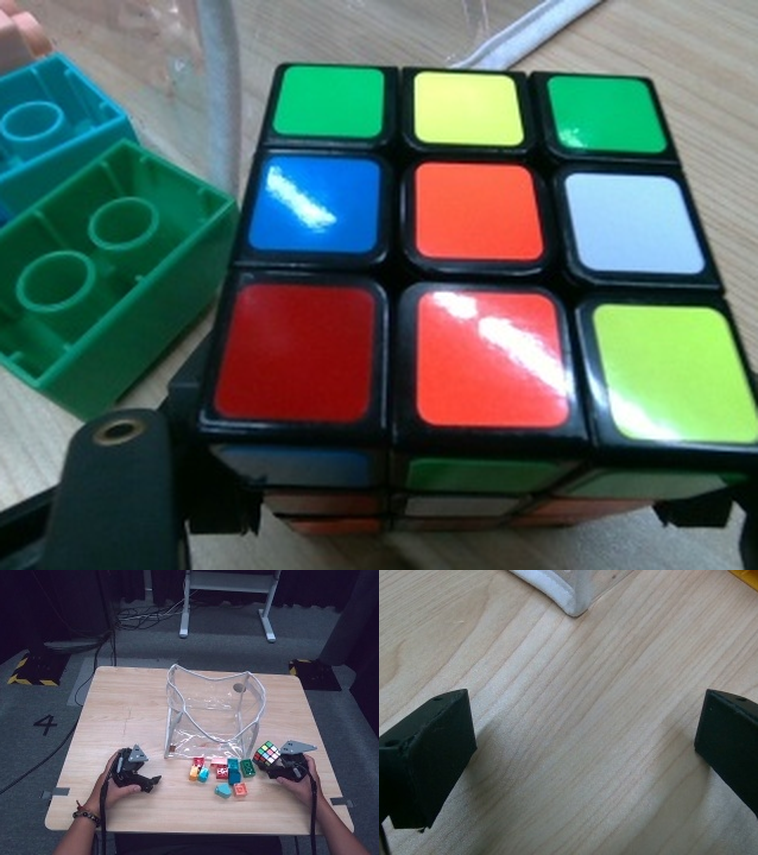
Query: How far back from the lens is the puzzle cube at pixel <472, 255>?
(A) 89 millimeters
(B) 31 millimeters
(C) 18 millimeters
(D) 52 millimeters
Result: D
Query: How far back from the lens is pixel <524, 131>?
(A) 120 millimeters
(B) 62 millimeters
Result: B
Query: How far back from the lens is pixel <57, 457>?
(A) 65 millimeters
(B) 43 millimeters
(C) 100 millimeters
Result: C
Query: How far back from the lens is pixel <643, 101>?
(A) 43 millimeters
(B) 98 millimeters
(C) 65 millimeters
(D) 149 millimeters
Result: C
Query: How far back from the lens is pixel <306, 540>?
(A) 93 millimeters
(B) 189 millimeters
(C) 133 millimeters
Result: A
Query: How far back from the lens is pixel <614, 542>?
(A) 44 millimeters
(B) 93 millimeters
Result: B
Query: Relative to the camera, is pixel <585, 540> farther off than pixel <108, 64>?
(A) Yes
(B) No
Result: B
